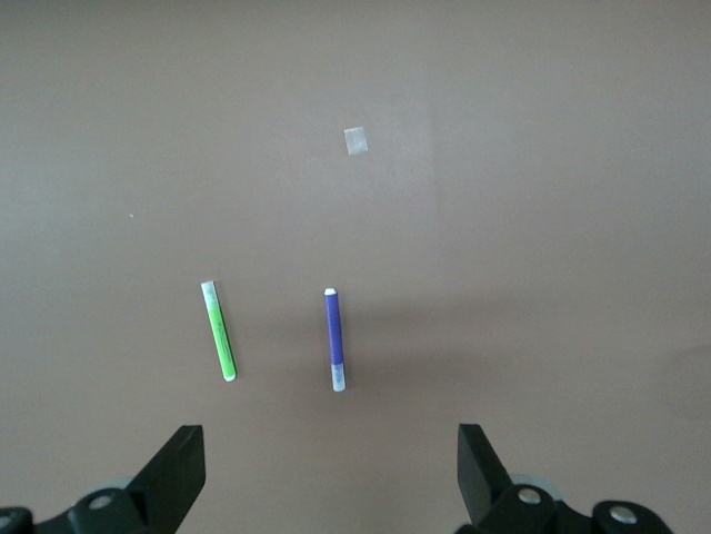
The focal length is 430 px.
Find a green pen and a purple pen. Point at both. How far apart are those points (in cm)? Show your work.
Green pen: pixel (208, 286), depth ≈ 55.1 cm
Purple pen: pixel (329, 295), depth ≈ 54.0 cm
Gap across the image ≈ 15.6 cm
Depth gap = 55.1 − 54.0 = 1.1 cm
Distance = √(gap across the image² + depth gap²) = √(15.6² + 1.1²) = 15.6 cm
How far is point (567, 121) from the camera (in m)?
0.501
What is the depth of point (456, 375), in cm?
54.9
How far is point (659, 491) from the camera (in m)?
0.550
